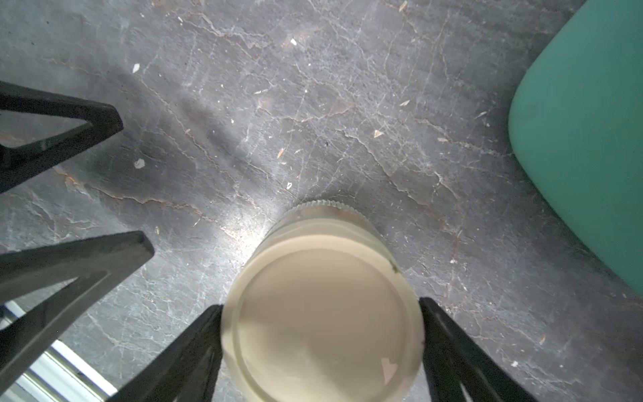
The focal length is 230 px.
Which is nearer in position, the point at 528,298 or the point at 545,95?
the point at 545,95

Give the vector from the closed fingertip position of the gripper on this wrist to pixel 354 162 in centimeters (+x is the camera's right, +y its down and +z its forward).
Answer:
(2.5, -7.1, 5.7)

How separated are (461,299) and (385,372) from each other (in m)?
0.109

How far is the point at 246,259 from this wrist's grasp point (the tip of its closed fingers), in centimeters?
8.7

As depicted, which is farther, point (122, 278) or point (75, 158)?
point (75, 158)

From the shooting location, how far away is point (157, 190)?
0.161 m

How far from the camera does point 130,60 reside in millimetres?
151

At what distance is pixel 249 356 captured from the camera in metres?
0.086

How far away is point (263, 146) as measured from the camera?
154 millimetres

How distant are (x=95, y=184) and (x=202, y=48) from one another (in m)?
0.120

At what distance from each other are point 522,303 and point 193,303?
240 millimetres

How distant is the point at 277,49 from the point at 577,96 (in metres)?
0.157

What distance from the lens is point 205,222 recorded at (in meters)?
0.162

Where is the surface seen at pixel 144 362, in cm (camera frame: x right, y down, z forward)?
(-13.7, 12.5, 17.9)

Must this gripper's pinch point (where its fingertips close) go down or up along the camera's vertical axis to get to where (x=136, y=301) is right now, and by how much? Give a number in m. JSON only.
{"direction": "down", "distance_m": 0.026}

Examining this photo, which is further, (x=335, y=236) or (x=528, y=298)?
(x=528, y=298)

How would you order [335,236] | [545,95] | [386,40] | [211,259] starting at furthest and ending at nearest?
[211,259], [386,40], [545,95], [335,236]

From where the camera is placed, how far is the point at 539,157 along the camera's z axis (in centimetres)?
12.6

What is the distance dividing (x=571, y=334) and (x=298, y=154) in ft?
0.744

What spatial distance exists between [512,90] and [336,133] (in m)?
0.113

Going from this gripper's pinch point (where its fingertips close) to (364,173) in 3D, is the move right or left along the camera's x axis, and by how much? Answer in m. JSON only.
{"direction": "right", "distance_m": 0.032}

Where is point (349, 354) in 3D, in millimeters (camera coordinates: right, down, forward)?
(13, 56, 85)

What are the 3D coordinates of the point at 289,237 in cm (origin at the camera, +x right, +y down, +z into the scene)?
(-1.0, 1.4, 8.1)

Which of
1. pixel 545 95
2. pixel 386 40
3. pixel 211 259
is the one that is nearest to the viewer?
pixel 545 95

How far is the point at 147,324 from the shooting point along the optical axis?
0.175m

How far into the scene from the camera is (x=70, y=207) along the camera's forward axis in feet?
0.544

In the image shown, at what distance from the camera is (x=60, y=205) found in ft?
0.545
